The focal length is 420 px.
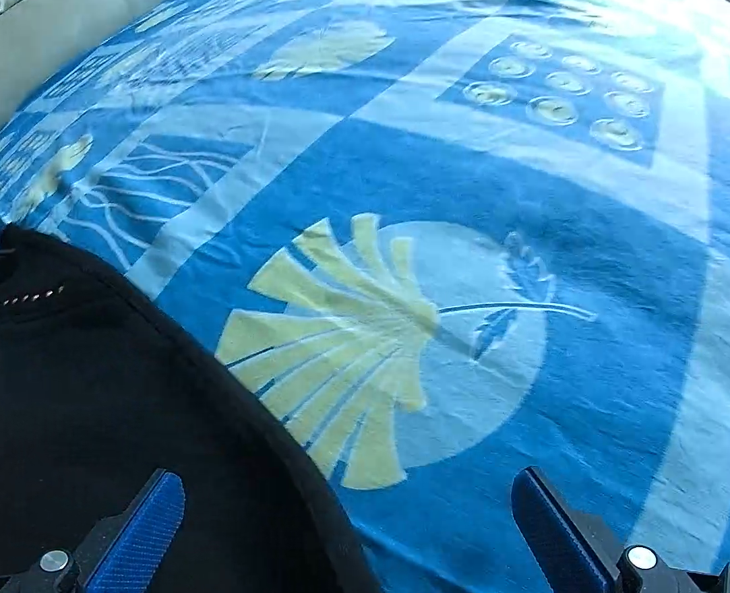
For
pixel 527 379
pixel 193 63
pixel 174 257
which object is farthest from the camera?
pixel 193 63

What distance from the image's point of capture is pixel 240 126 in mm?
281

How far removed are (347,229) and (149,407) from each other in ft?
0.409

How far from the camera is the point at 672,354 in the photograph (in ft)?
0.435

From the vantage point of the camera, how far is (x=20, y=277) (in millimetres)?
230

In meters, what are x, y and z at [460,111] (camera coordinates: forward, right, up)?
(0.244, 0.062, 0.121)

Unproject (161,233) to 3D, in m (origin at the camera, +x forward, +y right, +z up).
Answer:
(0.225, -0.121, 0.041)

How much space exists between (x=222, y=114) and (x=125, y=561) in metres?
0.319

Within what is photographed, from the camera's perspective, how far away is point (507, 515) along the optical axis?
0.115 metres

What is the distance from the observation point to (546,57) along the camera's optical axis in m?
0.281

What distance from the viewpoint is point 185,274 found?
199mm

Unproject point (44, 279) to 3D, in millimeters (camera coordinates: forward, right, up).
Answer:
(225, -222, 22)

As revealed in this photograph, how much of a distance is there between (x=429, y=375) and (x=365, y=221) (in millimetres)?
85

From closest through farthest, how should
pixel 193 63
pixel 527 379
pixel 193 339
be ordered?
pixel 527 379, pixel 193 339, pixel 193 63

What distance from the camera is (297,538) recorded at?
127 millimetres

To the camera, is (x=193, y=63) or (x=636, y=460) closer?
(x=636, y=460)

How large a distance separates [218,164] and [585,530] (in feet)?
0.899

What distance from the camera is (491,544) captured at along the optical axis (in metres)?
0.110

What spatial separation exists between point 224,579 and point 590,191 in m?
0.244

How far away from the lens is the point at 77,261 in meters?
0.221

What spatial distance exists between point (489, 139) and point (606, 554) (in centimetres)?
21.7

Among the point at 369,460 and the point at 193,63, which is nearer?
the point at 369,460

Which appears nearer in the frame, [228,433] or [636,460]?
[636,460]
